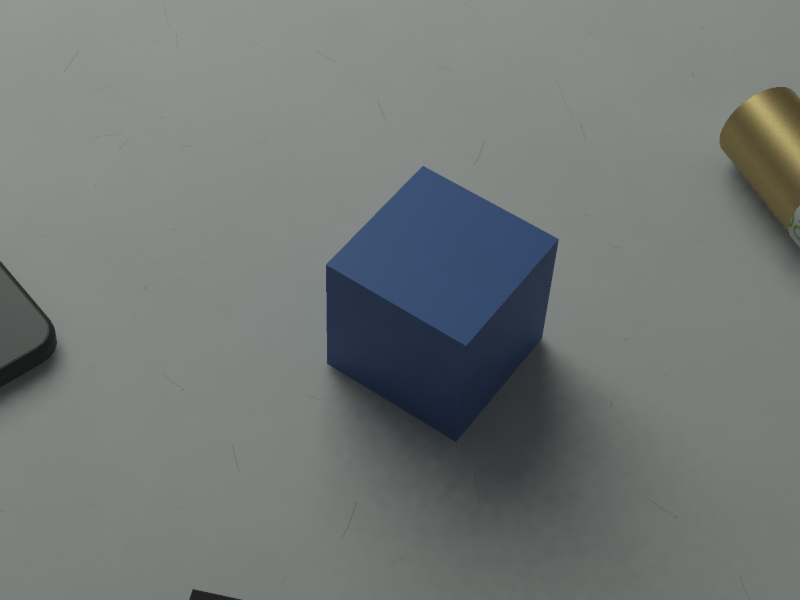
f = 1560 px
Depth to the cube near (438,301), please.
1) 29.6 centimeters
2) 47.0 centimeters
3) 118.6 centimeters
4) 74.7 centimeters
2) 47.0 centimeters
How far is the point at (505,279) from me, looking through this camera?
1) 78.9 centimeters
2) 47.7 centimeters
2) 47.7 centimeters
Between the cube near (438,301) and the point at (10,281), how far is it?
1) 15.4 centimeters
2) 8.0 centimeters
1) 15.4 centimeters
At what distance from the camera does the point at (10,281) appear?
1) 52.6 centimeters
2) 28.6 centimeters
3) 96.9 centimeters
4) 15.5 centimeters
1) 52.6 centimeters
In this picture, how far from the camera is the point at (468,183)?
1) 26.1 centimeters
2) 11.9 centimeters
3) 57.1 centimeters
3) 57.1 centimeters
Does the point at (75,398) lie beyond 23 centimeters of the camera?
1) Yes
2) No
1) Yes
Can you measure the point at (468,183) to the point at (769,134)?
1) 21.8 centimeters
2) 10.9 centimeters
2) 10.9 centimeters
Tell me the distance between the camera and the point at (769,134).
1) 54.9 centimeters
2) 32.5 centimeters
1) 54.9 centimeters
